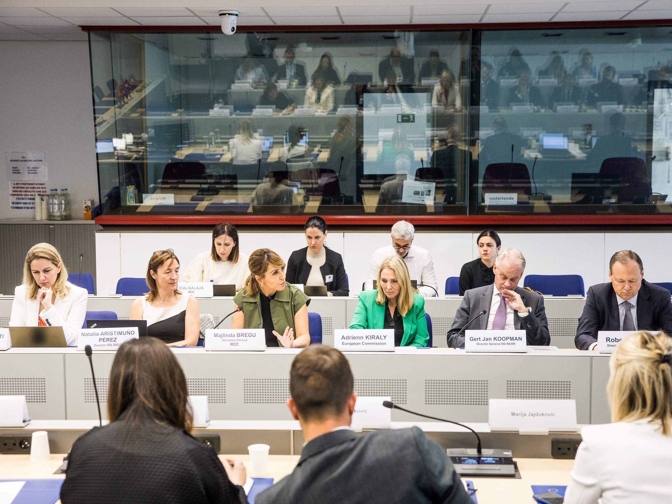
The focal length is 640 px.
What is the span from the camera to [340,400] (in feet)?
5.05

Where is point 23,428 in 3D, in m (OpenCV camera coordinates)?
(-1.19, 0.67, 2.47)

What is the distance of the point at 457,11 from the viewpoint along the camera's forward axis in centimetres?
603

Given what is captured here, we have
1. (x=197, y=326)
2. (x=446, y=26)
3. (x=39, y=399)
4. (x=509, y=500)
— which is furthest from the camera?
(x=446, y=26)

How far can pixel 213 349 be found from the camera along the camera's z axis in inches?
120

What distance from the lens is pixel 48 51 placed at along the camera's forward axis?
7.42 meters

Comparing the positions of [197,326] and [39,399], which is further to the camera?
[197,326]

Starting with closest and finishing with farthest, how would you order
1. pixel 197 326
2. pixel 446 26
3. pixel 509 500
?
pixel 509 500
pixel 197 326
pixel 446 26

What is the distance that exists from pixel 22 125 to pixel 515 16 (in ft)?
18.4

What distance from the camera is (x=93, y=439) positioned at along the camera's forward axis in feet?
5.33

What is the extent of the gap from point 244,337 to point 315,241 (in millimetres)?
2478

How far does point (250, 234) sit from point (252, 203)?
0.36 m

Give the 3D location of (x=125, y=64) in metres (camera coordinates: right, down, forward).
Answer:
(-2.20, -1.96, 6.76)

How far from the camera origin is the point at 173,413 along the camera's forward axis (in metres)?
1.70

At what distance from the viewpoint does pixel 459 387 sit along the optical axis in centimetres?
295

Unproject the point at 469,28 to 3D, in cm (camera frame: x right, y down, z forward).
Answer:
(136, -229, 653)

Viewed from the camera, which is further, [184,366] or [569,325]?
[569,325]

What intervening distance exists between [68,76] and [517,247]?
213 inches

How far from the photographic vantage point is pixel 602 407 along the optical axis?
2.91 m

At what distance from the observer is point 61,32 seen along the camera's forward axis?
6.92 meters

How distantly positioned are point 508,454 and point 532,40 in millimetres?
5388

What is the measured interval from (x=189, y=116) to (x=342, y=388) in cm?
583

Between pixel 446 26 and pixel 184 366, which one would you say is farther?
pixel 446 26
